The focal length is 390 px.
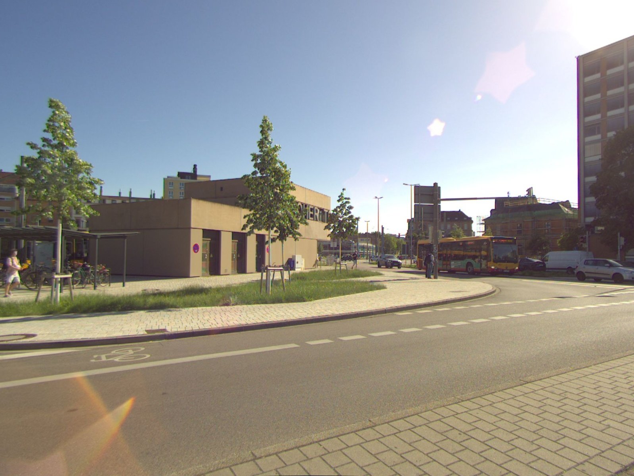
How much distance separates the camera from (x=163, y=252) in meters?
23.9

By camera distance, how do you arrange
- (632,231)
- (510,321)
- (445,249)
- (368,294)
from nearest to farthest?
(510,321), (368,294), (445,249), (632,231)

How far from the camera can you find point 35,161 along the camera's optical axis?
1105cm

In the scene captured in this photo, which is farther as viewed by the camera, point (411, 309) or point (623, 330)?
point (411, 309)

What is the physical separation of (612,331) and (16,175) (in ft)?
48.5

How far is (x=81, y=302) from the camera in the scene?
35.0ft

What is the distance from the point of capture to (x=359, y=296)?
12.6m

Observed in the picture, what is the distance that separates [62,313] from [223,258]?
1665 centimetres

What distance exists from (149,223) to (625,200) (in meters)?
48.5

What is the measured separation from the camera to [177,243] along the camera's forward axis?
23399mm

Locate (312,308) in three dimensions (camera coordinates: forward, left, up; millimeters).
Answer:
(9868, 123, -1713)

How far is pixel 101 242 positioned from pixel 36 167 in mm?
17088

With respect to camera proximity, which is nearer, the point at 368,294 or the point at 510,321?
the point at 510,321

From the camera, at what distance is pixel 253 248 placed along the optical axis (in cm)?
2939

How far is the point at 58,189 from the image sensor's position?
415 inches

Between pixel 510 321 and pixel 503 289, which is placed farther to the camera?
pixel 503 289

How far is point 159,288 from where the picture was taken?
16.2m

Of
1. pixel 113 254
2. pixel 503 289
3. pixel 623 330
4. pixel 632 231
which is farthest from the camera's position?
pixel 632 231

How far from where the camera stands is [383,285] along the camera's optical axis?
58.5 feet

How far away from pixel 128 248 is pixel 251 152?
50.2ft

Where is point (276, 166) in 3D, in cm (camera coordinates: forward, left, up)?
(1349, 140, 238)

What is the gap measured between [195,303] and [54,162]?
5.43m

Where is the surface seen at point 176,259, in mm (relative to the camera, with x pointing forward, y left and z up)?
(23321, 8412, -1256)
